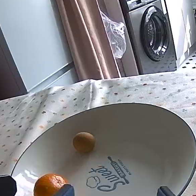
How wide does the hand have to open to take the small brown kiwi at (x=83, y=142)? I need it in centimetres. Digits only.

2.9

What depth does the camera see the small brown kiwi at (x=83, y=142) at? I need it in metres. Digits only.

0.322

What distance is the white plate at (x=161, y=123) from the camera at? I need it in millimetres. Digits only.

298

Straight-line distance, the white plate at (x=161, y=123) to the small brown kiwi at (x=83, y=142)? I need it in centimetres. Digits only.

10.1

